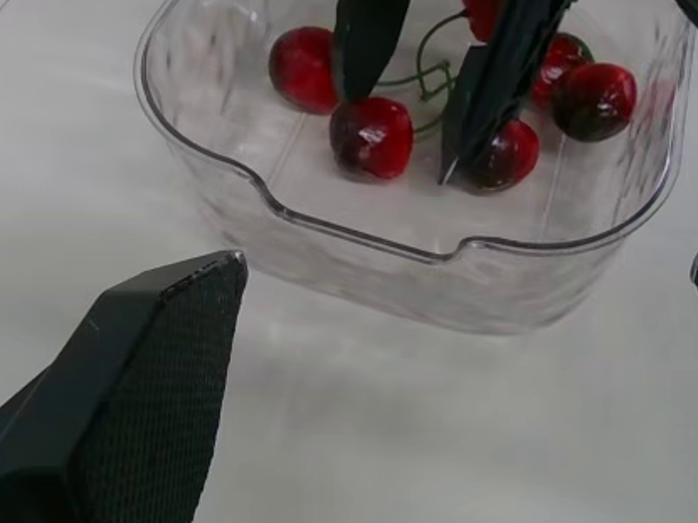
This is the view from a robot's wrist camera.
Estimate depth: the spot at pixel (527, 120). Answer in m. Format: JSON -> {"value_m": 0.25}
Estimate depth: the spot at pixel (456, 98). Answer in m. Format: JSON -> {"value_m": 0.21}
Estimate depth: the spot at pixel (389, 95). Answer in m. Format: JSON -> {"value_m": 0.27}
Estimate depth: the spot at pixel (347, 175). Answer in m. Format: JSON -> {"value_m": 0.25}
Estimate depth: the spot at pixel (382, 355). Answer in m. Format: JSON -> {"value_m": 0.22}
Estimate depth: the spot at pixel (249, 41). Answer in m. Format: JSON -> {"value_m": 0.27}
